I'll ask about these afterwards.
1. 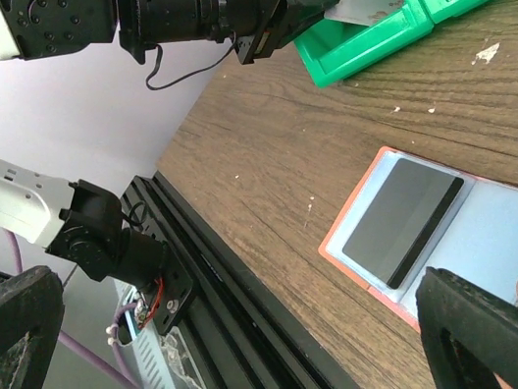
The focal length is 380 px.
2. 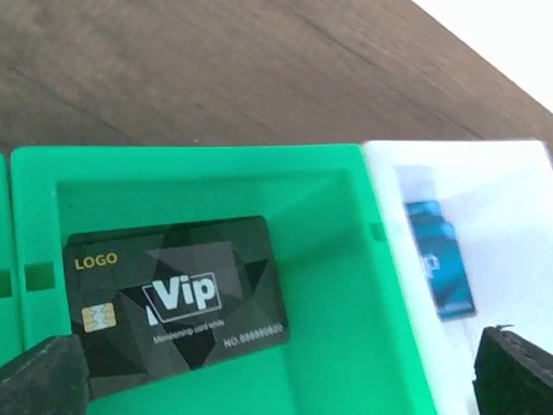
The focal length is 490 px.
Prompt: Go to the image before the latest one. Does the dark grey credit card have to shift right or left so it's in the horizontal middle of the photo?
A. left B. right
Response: A

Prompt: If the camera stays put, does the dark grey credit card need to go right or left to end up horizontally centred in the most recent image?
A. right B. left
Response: A

